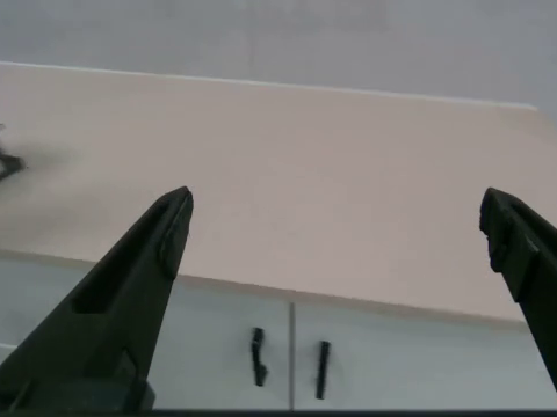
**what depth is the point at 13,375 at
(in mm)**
64 mm

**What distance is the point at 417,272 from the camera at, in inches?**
15 in

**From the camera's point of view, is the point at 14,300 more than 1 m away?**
No

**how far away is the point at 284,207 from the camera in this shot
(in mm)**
458 mm

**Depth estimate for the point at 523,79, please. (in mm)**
771 mm

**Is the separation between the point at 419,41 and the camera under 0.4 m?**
No

